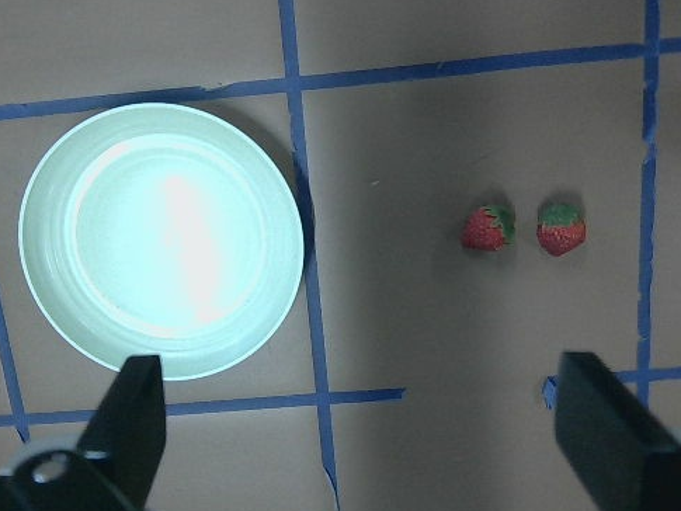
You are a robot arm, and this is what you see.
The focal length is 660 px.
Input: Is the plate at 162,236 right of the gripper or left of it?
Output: left
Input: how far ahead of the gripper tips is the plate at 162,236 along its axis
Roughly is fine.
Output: approx. 30 centimetres
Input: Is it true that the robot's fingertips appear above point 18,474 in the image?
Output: yes
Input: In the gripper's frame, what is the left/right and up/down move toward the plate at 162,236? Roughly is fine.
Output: left 12 centimetres and down 4 centimetres
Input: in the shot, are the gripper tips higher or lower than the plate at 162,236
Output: lower
